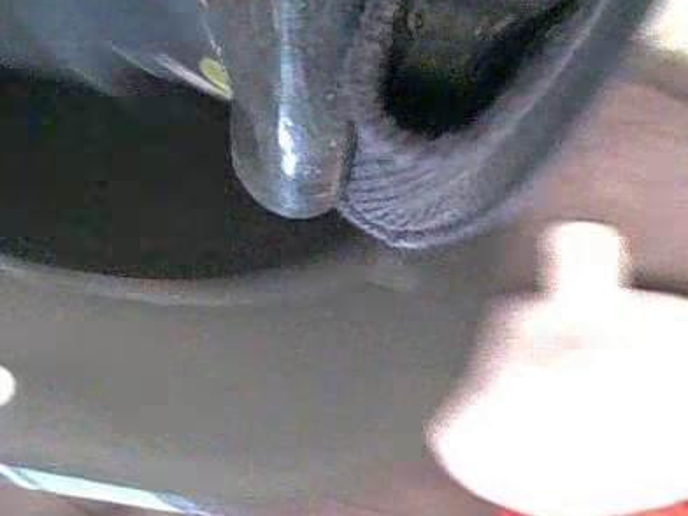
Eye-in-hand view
Guess how far the spot at pixel (x=353, y=46) is from the lens. (in inches) Leave out the unit. 2.3
Guess how far the spot at pixel (x=362, y=39) is from the lens. (in inches) Leave out the unit. 2.3
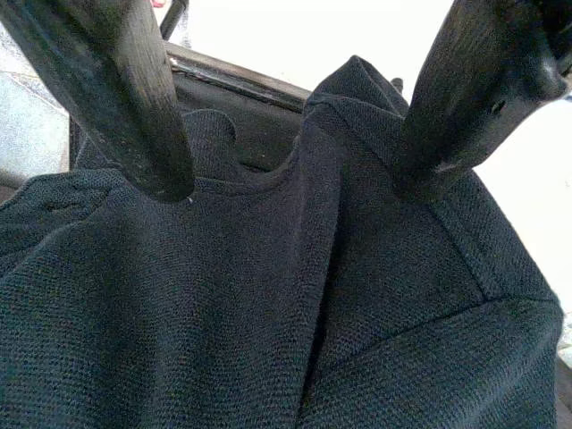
Guess how far the spot at pixel (x=520, y=52) is from the lens. (in inches) Leave out the unit. 2.3
Guess how far the garment at pixel (x=269, y=305) is from the lens. (in inches) Leave out the unit. 3.5
